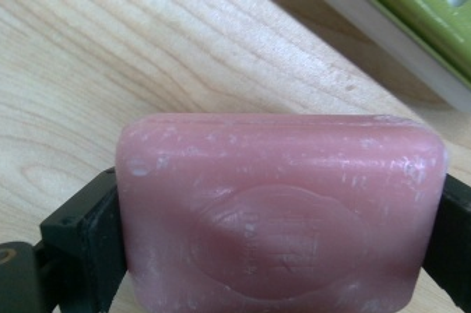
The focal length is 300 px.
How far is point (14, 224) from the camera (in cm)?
11.8
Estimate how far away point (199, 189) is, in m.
0.067
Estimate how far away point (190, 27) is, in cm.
10.7
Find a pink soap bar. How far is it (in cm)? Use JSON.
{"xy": [278, 204], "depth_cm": 6.8}
